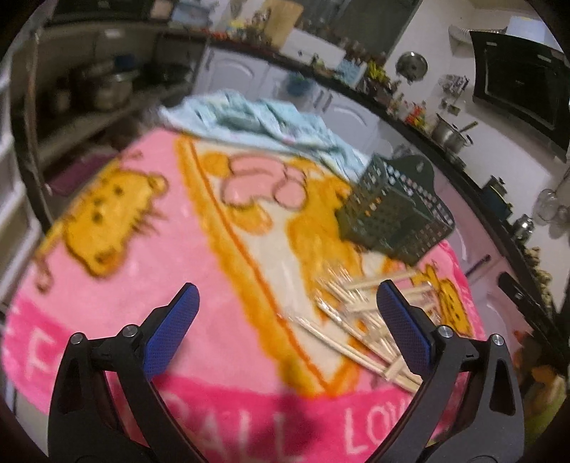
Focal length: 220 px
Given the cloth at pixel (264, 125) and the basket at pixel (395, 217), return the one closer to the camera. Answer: the basket
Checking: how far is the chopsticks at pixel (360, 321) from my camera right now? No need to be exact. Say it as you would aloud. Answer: twenty-three centimetres
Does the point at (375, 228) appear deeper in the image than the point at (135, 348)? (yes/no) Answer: yes
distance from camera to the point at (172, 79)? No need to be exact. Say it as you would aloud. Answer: ninety-two centimetres
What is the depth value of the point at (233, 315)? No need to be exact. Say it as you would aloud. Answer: eighteen centimetres
